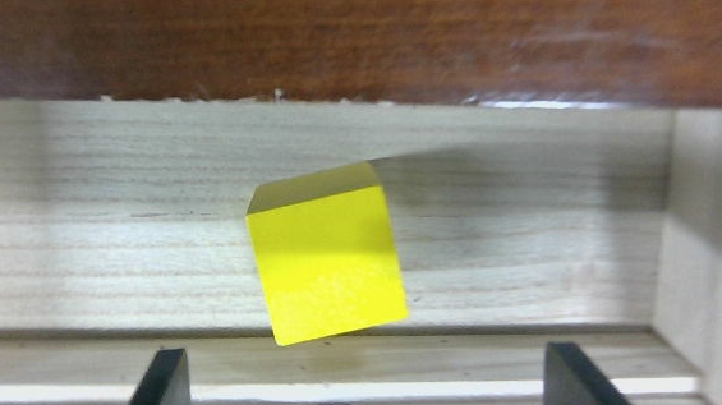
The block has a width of 2.0 inches.
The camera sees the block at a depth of 8.5 inches.
